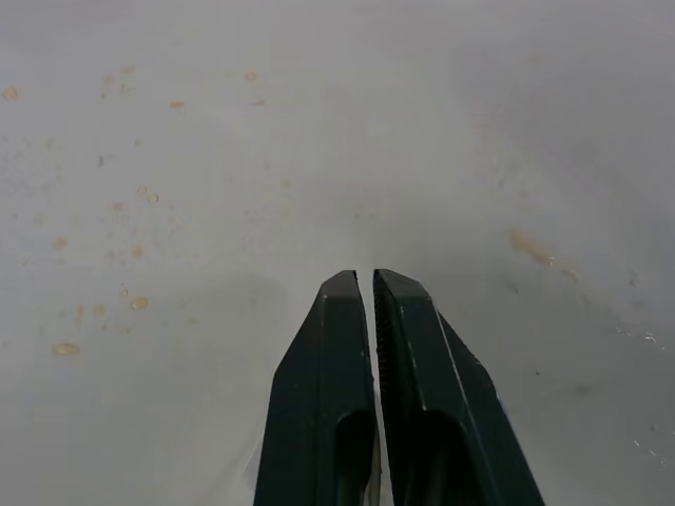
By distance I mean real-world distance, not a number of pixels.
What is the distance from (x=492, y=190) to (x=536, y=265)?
31 mm

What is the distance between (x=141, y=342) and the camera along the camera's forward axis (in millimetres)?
123

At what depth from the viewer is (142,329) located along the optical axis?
0.12 meters

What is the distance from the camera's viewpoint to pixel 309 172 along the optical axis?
147mm

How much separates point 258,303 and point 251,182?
44 mm

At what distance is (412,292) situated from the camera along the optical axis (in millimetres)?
79

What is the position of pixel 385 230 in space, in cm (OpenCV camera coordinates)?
(1.6, -0.8, 14.0)

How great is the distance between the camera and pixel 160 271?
13.2 cm

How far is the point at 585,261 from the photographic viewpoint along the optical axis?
0.14 m

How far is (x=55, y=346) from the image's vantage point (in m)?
0.12

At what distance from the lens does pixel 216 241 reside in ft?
0.45

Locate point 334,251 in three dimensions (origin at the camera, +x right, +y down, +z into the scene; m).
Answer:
(-0.001, -0.001, 0.136)

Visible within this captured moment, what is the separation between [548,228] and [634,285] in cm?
3.3

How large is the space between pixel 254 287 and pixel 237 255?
0.01 meters

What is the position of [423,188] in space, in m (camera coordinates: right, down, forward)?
(0.030, -0.023, 0.147)

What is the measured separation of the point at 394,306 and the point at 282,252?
0.218 ft

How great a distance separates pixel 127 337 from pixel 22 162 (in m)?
0.08

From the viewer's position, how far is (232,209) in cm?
14.1
